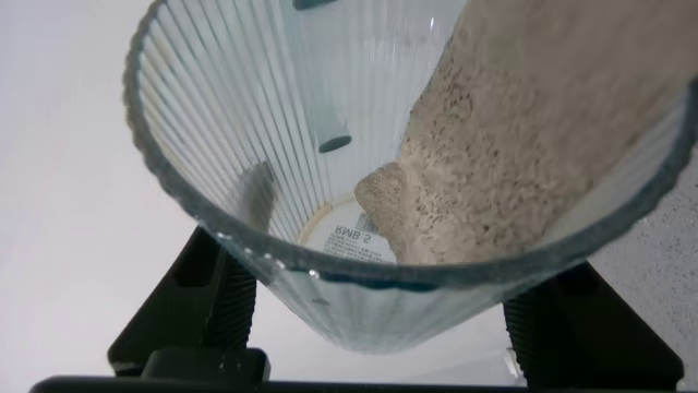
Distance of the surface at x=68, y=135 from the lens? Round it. 0.39 m
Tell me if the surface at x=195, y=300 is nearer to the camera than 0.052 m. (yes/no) No
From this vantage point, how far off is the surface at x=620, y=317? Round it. 0.07 m
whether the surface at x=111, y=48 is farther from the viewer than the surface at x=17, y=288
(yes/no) No
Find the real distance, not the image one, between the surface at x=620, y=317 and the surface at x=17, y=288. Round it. 0.70 m
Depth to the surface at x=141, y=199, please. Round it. 0.45 m
